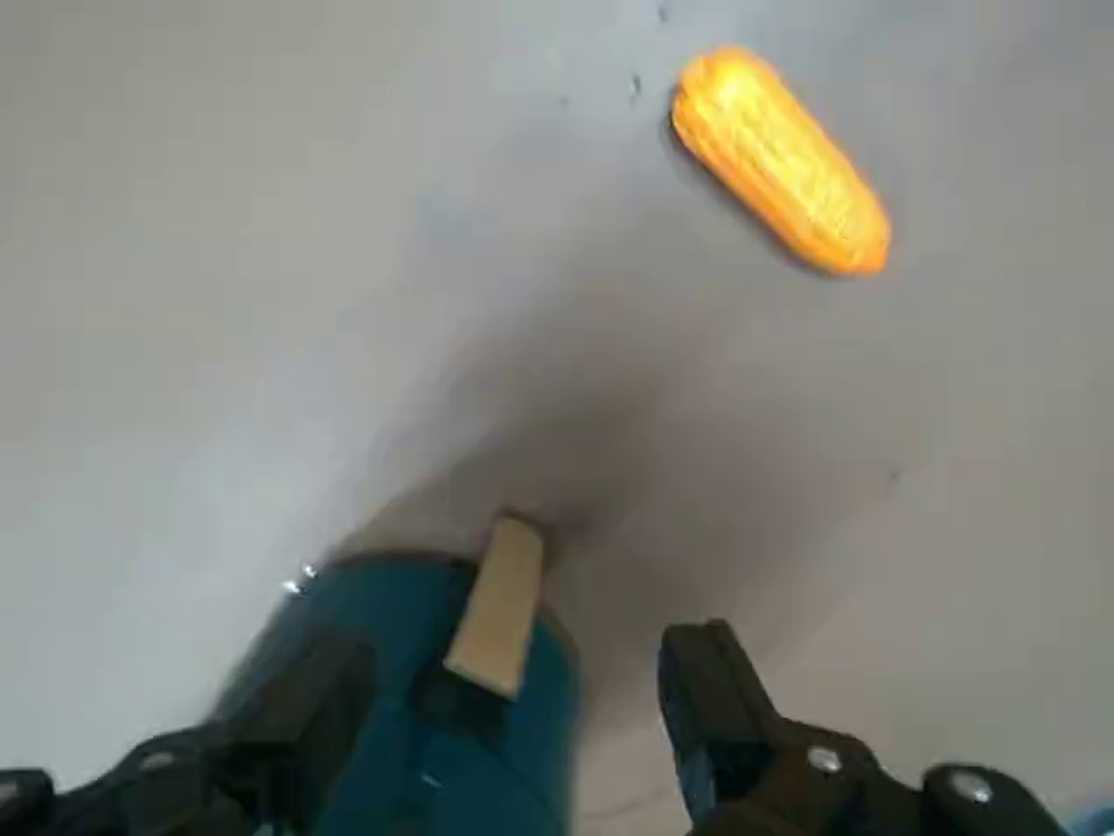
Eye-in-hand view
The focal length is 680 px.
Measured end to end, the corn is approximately thirteen centimetres.
